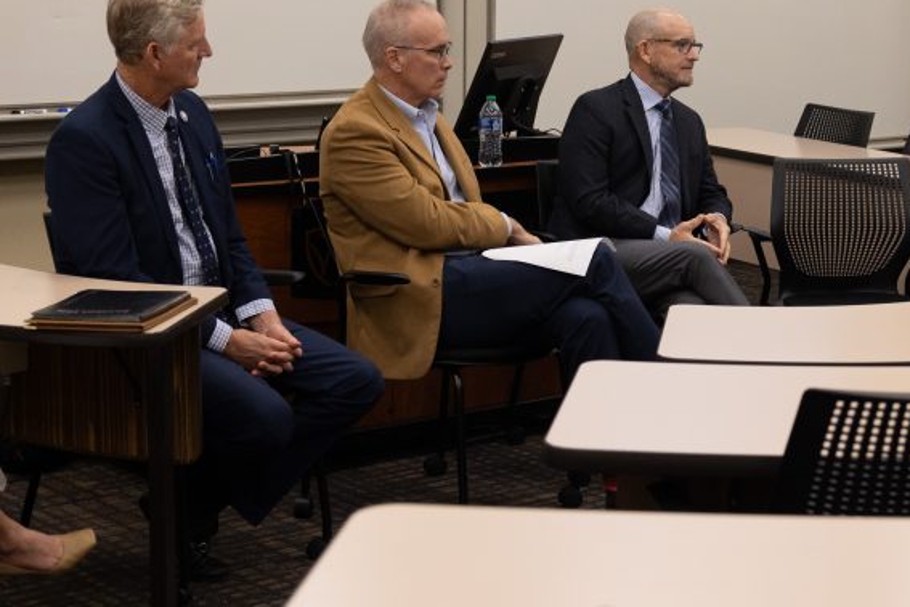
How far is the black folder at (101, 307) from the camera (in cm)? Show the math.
Opposite edges: (31, 313), (180, 313)
Actual size ≈ 29.1 cm
Size in pixels = 180 - 31 = 149 px
Focal length ≈ 1610 px
Depth = focal length · actual size / size in pixels = 1610 · 29.1 / 149 = 314.4 cm
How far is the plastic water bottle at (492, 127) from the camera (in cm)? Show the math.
Opposite edges: (491, 94), (491, 167)
Actual size ≈ 22.2 cm
Size in pixels = 167 - 94 = 73 px
Depth = focal length · actual size / size in pixels = 1610 · 22.2 / 73 = 489.6 cm
